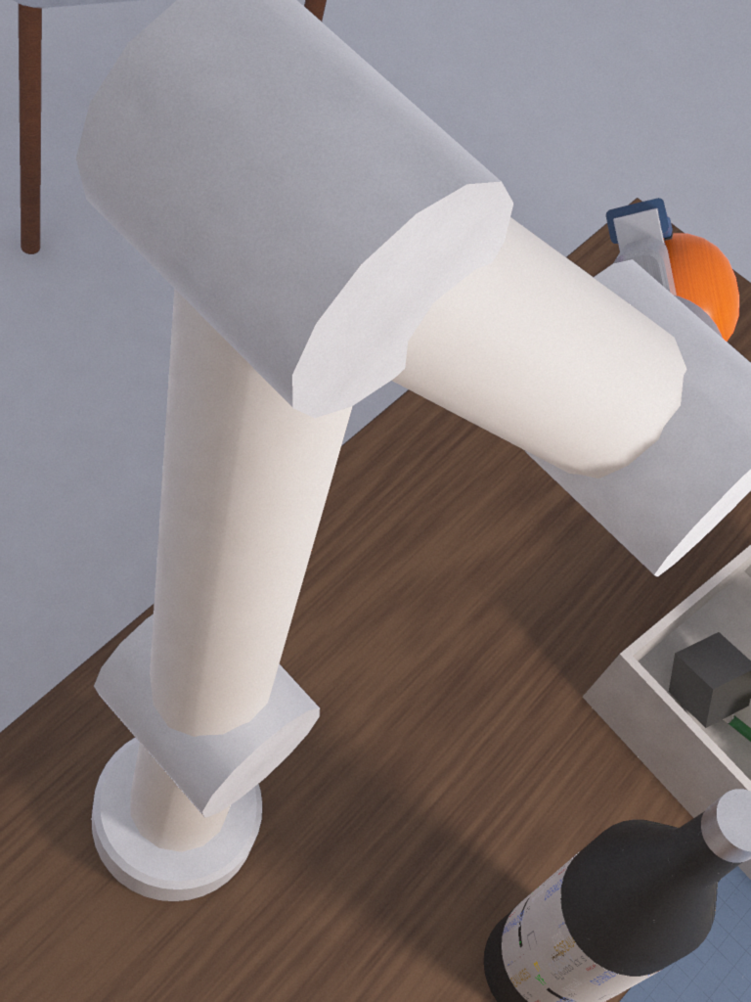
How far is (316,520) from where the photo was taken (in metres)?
0.483

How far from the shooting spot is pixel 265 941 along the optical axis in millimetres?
823

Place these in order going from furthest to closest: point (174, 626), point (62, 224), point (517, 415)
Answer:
point (62, 224), point (174, 626), point (517, 415)

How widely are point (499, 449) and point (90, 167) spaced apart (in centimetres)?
74.8

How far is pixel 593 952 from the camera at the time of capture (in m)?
0.702

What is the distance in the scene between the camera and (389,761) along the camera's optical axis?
0.906 m

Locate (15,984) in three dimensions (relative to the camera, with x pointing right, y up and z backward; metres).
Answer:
(-0.216, -0.290, -0.778)

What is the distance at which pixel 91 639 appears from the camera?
1.604 metres

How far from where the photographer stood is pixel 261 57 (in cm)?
32.7

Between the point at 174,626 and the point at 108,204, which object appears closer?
the point at 108,204

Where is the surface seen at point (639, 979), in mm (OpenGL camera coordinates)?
(146, -264, -718)

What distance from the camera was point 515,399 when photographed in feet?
1.333

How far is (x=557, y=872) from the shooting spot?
2.480ft

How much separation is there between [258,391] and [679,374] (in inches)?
6.08

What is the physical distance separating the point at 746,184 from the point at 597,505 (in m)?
2.041

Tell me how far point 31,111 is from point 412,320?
146.4 cm

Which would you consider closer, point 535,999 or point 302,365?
point 302,365
